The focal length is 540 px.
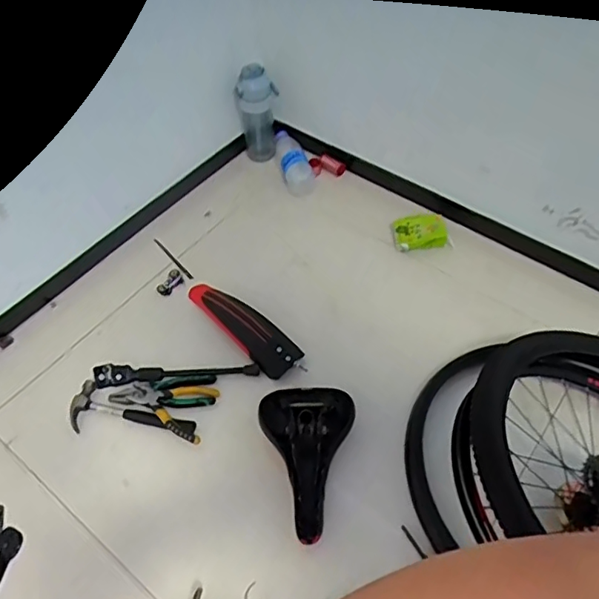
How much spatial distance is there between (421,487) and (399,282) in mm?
416

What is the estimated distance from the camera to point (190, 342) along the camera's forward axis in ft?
3.445

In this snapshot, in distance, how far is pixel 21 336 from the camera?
1.048 metres

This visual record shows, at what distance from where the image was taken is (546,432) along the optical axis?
0.853m

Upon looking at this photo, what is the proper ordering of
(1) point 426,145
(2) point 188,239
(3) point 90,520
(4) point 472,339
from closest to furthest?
(3) point 90,520 → (1) point 426,145 → (4) point 472,339 → (2) point 188,239

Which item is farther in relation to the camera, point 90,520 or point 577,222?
point 577,222

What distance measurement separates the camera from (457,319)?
108.5cm

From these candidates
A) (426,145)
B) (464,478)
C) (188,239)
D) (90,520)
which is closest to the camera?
(464,478)

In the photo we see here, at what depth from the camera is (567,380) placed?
0.934m

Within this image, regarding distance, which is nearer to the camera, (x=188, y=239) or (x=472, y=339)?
(x=472, y=339)

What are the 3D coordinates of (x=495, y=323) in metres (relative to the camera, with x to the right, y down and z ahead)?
(0.381, 0.047, 1.053)

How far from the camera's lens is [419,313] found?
1.107m

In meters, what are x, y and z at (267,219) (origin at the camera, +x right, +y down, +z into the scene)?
(-0.068, -0.168, 1.141)

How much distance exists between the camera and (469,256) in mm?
1126

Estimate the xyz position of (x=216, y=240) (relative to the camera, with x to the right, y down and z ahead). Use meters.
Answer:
(-0.180, -0.127, 1.168)

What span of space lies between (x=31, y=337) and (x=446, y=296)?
0.819 meters

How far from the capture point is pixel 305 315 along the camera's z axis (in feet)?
3.620

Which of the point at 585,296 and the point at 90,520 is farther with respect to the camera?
the point at 585,296

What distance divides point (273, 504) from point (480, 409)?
0.344 m

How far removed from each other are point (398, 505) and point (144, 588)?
0.403 metres

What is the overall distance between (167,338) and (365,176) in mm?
547

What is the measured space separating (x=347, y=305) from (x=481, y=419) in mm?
420

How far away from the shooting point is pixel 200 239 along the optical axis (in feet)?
3.913
